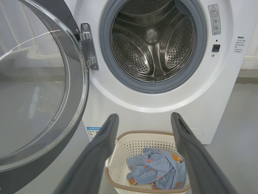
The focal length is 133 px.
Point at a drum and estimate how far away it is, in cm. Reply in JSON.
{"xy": [152, 45], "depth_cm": 43.3}
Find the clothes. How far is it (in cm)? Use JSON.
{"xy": [156, 168], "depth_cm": 43.4}
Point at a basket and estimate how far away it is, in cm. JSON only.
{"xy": [127, 148], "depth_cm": 55.0}
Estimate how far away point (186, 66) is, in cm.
44.4
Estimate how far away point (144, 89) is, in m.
0.484
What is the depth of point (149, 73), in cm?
47.7
